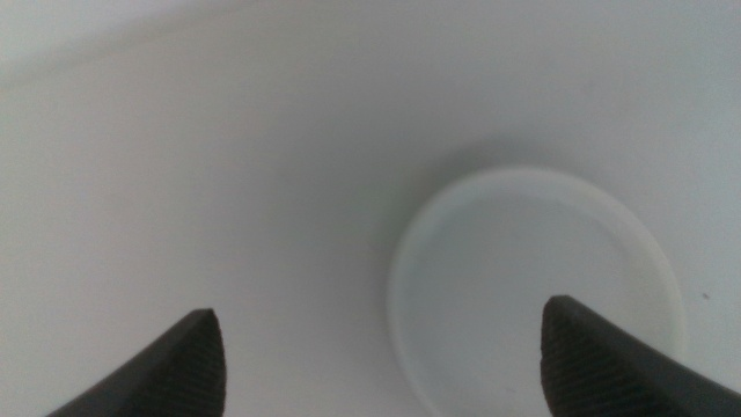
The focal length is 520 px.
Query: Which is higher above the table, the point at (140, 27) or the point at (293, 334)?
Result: The point at (140, 27)
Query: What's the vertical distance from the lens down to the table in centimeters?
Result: 34.7 cm
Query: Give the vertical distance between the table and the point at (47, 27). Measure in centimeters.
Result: 4.5 cm
